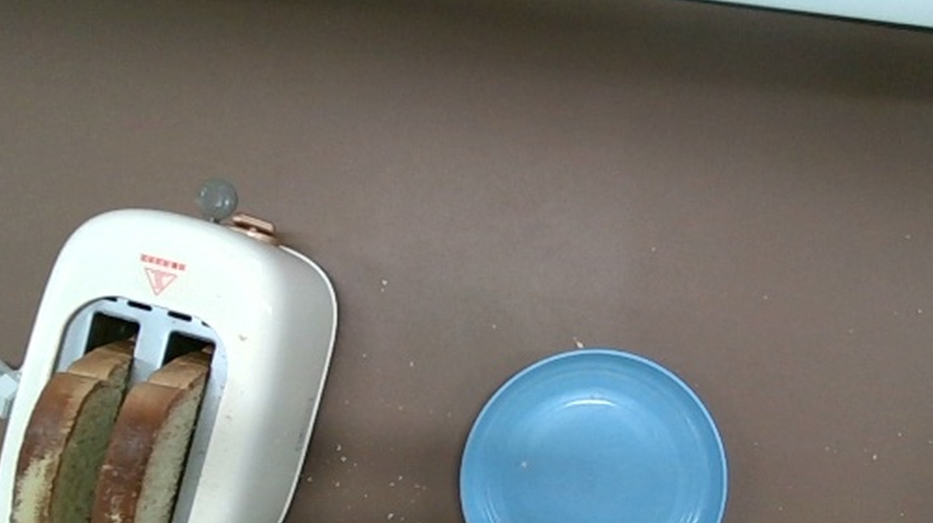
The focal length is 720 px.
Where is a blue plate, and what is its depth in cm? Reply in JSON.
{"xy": [593, 482], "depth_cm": 54.9}
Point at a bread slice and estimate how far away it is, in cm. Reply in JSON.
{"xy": [142, 471], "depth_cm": 33.0}
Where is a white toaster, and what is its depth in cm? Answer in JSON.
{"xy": [175, 285], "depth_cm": 37.9}
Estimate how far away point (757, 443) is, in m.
0.564
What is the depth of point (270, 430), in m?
0.408
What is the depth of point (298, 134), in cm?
53.7
